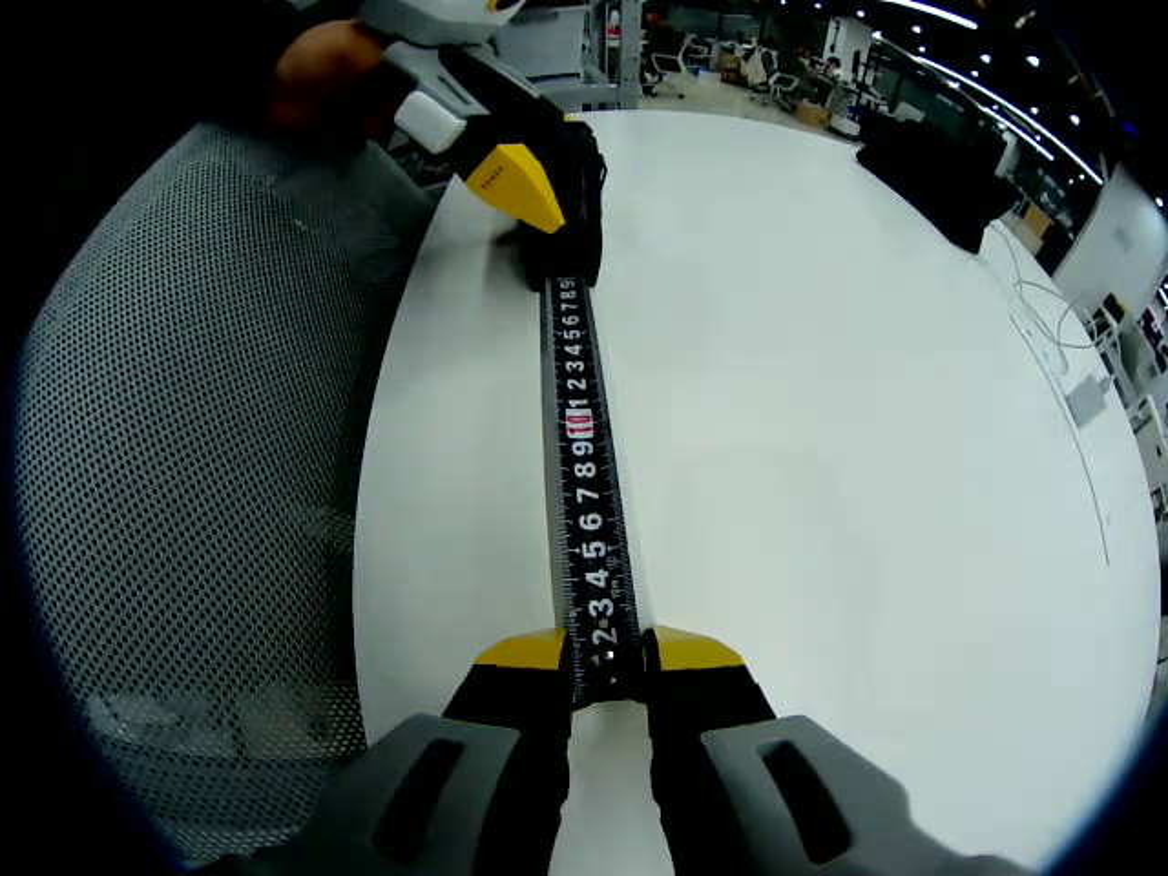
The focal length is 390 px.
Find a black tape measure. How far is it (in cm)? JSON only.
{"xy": [590, 561], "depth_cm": 12.9}
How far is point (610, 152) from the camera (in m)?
0.307
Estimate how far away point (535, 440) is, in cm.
16.3
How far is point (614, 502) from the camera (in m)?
0.140
